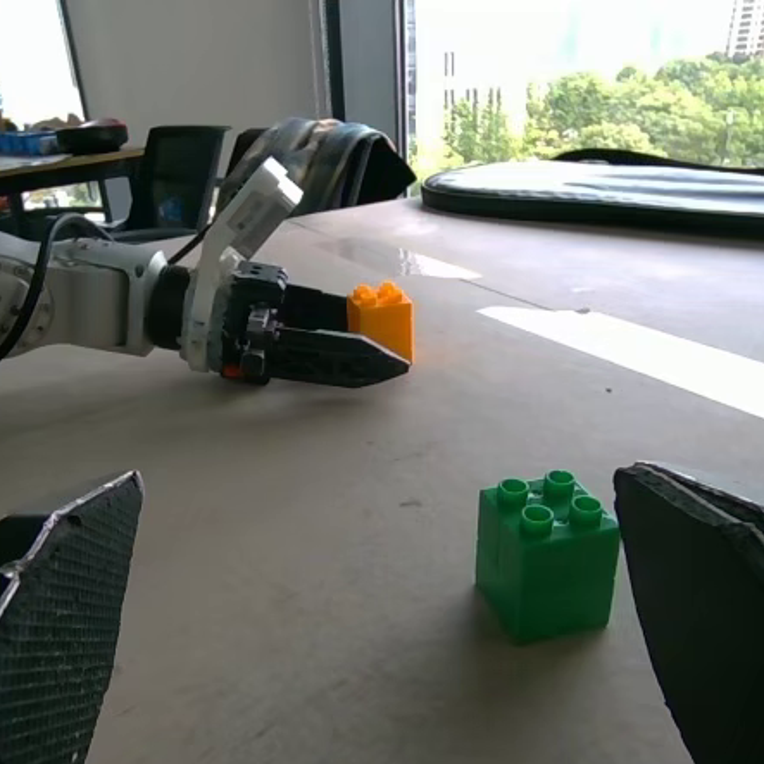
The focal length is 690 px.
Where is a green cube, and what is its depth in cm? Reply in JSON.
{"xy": [549, 557], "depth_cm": 19.2}
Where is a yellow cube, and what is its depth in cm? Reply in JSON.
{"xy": [382, 321], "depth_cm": 37.3}
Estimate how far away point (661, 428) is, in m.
0.31
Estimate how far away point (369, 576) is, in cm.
23.6
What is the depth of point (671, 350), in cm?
38.6
